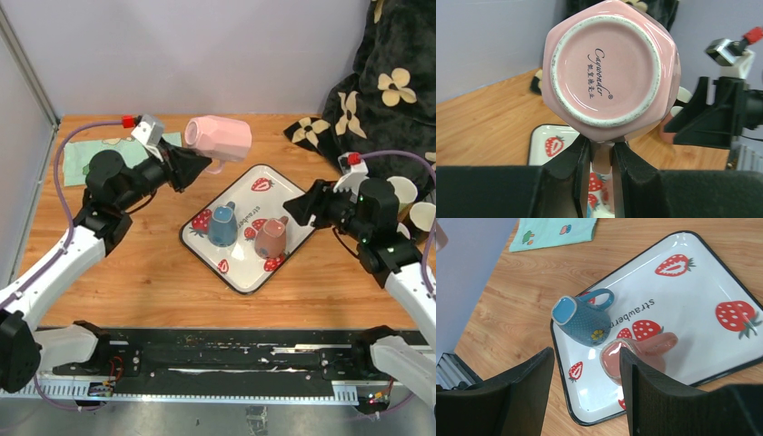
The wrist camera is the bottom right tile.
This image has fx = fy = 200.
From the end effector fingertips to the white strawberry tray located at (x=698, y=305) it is 255 millimetres.
